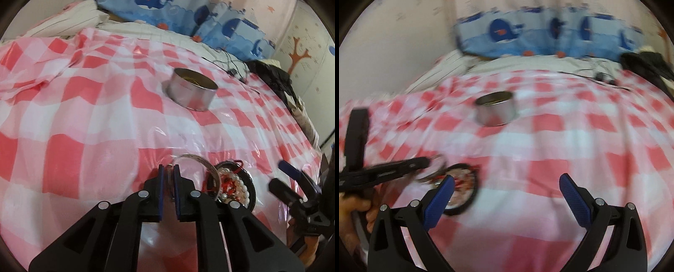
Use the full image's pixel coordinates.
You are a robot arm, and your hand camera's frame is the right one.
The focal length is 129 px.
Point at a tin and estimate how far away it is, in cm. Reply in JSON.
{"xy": [496, 112], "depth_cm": 25.5}
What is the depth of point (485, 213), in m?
0.121
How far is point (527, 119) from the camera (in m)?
0.244
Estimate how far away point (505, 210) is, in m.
0.122
